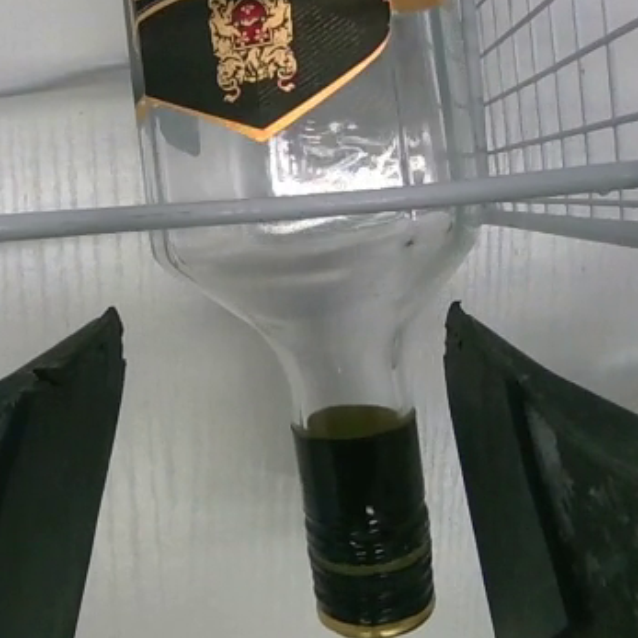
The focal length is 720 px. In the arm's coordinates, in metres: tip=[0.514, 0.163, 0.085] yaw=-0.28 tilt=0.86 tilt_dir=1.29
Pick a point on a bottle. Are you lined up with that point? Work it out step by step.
Bottle: at (300, 72)
Going straight down, the gripper lands at: (291, 302)
Error right in the picture ~ 0.006 m
Error up in the picture ~ 0.049 m
Picture right, in the arm's axes = (cos(yaw), sin(yaw)) = (cos(-0.28), sin(-0.28)) = (0.961, -0.276)
Picture up, in the arm's axes = (-sin(yaw), cos(yaw)) = (0.276, 0.961)
Move = error right * picture right + error up * picture up = 0.006 * (0.961, -0.276) + 0.049 * (0.276, 0.961) = (0.019, 0.045) m
Target = tip + move = (0.514, 0.163) + (0.019, 0.045) = (0.533, 0.208) m
Length of the move = sqrt(0.019**2 + 0.045**2) = 0.049 m
Lined up (within 0.02 m)? 0.049 >= 0.02, so no
